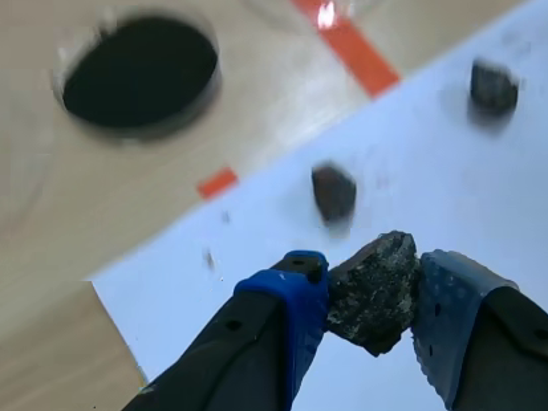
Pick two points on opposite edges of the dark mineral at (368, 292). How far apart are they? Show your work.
Real size ≈ 2.3 cm
Edge pixels: (329, 290), (414, 295)
Size in pixels = √((414 - 329)² + (295 - 290)²) = 85 px
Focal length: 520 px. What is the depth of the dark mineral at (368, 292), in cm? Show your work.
Distance from the camera = focal length · real size / size in pixels = 520 · 2.3 / 85 = 14.1 cm
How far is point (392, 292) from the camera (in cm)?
13.7
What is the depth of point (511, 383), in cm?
10.1
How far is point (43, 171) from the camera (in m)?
0.252
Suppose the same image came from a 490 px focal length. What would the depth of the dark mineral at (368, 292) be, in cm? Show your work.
Distance from the camera = focal length · real size / size in pixels = 490 · 2.3 / 85 = 13.3 cm
